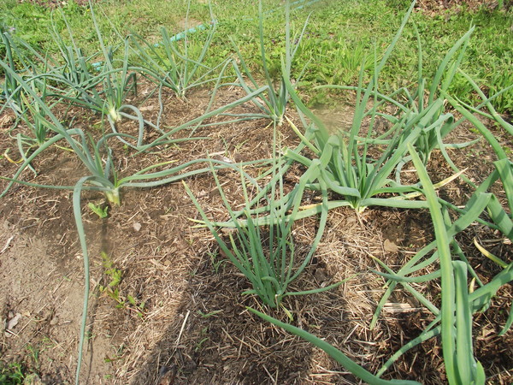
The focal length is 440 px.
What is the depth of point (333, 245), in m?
0.771
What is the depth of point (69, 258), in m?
0.827
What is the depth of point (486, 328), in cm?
64.5
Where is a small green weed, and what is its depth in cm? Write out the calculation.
Position in the image: (115, 290)
Edges: (102, 251), (140, 316)
Span in the image = sqrt((140 - 102)^2 + (316 - 251)^2) = 75 px
Physical span ≈ 12.9 cm
Depth = focal length * physical span / span in the image = 440 * 12.9 / 75 = 75.7 cm
